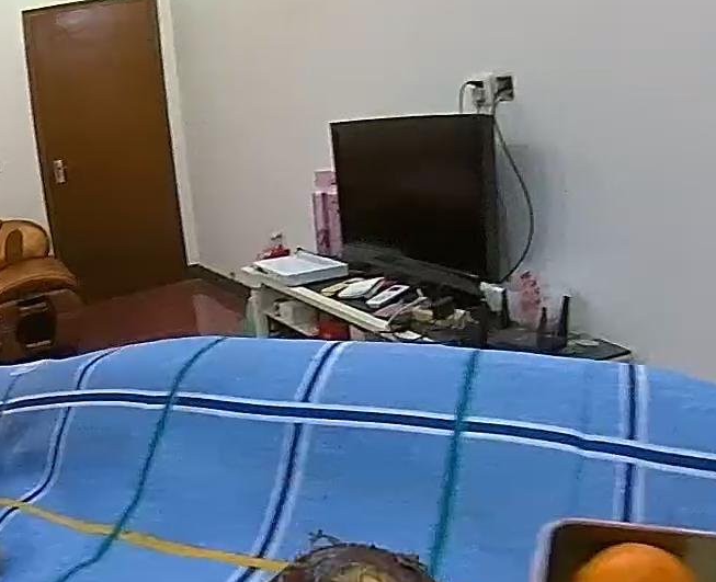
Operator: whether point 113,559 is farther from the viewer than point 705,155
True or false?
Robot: False
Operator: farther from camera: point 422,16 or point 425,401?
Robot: Point 422,16 lies farther out.
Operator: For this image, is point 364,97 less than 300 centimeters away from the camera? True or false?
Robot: True
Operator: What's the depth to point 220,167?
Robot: Looks like 382 centimeters.
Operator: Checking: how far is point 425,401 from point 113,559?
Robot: Looks like 16 centimeters.
